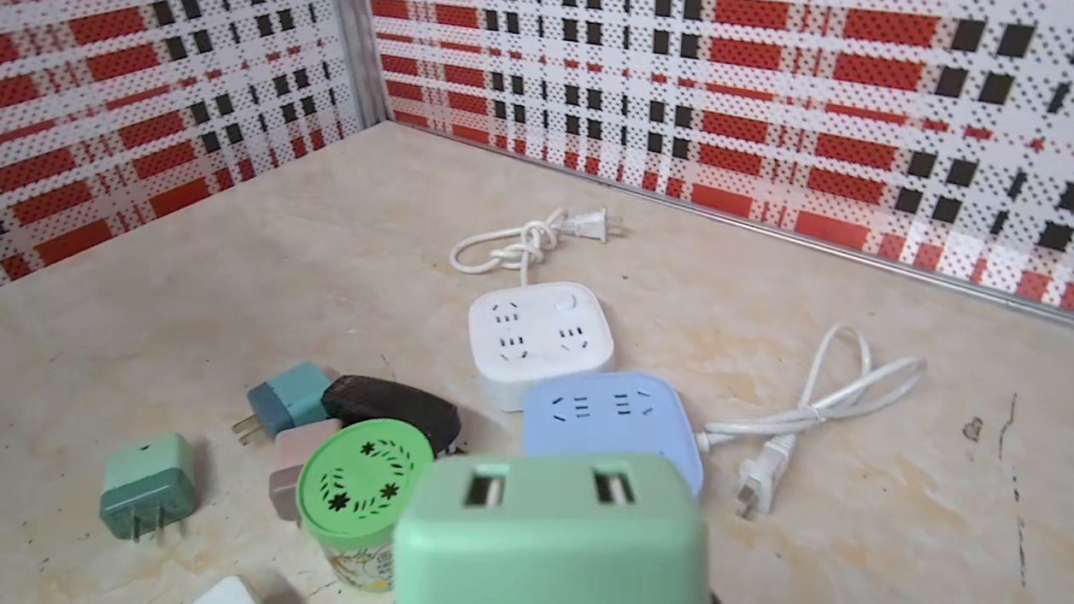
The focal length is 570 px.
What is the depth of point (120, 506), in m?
0.314
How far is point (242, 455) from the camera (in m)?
0.369
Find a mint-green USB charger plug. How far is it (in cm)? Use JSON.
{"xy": [553, 566], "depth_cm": 6.8}
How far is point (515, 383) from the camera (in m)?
0.373
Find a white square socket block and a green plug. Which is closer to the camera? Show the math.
White square socket block: at (542, 335), depth: about 40.3 cm
Green plug: at (149, 499), depth: about 31.9 cm
Comparison: 31.9 < 40.3
Closer to the camera: green plug
